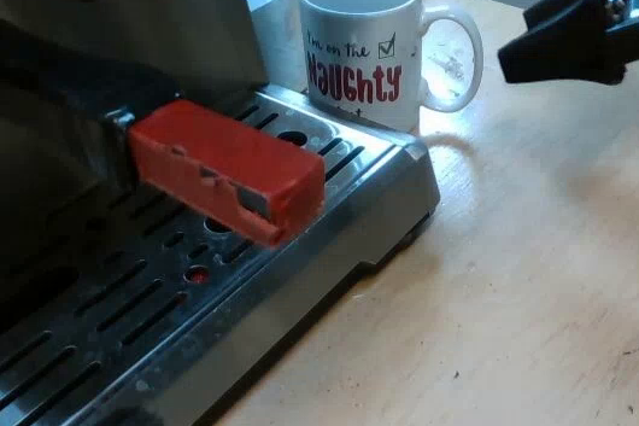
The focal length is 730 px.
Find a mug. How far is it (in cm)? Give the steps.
Location: (362, 57)
Endpoints: (306, 57), (482, 57)
Span in the image = 482 - 306 = 176 px
True span ≈ 11.9 cm
Depth = focal length · true span / span in the image = 730 · 11.9 / 176 = 49.4 cm
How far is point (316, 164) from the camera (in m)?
0.17
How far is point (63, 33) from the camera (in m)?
0.34
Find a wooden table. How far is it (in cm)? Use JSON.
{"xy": [543, 321], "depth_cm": 39.6}
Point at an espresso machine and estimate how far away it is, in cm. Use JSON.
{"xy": [169, 33], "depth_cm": 39.5}
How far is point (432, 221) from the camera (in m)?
0.46
